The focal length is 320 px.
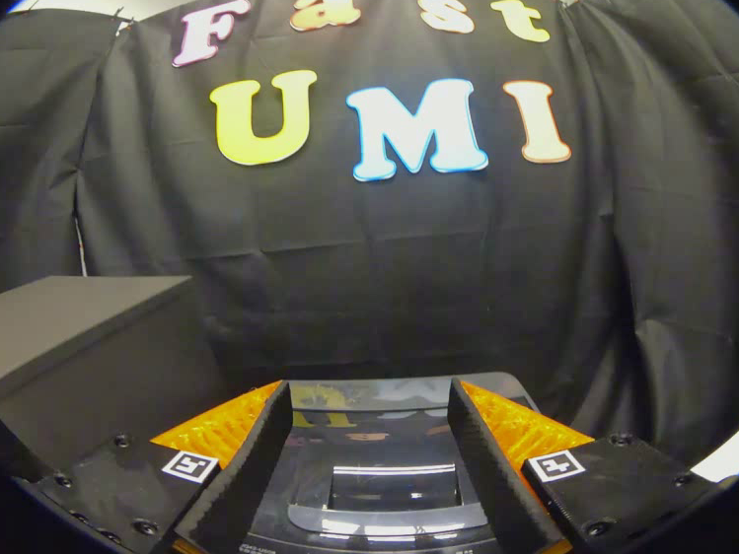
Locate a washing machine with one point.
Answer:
[384,494]

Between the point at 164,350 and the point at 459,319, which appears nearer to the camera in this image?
the point at 164,350

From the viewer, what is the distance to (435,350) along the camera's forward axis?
2.961 ft

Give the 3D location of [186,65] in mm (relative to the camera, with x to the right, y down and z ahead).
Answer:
(-602, -771, 693)

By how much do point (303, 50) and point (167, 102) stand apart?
18.10 inches

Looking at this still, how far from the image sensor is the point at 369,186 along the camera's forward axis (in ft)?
2.66

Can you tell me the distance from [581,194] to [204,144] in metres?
1.12

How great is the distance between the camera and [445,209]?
0.80 m

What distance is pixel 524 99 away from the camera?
0.71 metres

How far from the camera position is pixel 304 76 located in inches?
29.41

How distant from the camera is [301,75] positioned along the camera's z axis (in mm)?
747

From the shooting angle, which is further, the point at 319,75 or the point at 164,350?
the point at 319,75

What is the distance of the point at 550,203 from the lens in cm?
77.7

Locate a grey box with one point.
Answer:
(73,356)

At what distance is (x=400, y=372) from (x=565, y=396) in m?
0.64

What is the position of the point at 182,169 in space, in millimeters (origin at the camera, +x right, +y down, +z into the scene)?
(-547, -350, 774)

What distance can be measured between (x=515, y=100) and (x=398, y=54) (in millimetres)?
372

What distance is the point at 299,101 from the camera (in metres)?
0.77
